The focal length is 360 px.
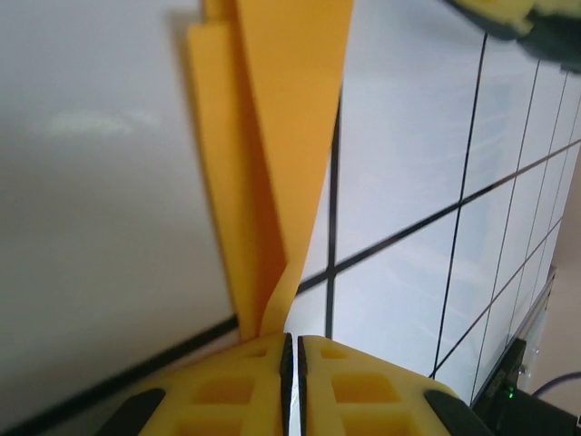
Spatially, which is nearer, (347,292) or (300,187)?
(300,187)

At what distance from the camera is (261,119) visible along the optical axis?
71 mm

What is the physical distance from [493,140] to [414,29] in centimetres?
10.6

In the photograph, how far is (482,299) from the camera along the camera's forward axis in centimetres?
25.1

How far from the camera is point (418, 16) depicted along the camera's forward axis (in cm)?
10.9

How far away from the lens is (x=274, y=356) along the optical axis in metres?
0.077

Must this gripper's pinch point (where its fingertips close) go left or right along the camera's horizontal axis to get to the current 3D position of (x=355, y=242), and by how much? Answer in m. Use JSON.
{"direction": "right", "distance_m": 0.019}

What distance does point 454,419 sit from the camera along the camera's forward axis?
0.055 meters

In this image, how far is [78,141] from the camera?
5.2 centimetres

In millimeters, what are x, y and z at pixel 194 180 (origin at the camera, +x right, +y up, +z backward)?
(-18, 7, -67)

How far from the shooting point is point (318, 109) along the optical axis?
8.0 centimetres

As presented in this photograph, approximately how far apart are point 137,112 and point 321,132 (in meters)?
0.041

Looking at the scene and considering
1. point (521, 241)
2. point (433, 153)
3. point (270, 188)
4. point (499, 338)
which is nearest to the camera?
point (270, 188)

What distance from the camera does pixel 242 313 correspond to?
3.25 inches

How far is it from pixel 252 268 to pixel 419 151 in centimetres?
8.2

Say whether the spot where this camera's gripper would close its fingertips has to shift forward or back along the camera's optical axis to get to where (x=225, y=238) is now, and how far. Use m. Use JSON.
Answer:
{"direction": "back", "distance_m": 0.019}

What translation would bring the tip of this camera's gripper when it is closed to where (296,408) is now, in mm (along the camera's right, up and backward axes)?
(1, -22, -14)

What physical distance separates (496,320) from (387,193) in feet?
0.819

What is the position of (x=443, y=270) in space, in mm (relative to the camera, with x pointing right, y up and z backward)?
(77, -25, -178)

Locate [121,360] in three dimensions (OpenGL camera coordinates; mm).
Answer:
(-30, -25, -65)

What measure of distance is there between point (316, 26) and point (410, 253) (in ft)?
0.323

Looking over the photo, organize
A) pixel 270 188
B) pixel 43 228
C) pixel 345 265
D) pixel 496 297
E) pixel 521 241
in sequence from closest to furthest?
pixel 43 228 → pixel 270 188 → pixel 345 265 → pixel 496 297 → pixel 521 241

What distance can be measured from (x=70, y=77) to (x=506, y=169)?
23.7 centimetres

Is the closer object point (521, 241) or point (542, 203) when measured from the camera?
point (521, 241)

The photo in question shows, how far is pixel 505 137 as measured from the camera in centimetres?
20.3

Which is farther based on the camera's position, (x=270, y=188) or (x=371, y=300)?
(x=371, y=300)

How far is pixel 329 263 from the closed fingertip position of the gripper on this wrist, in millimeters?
26
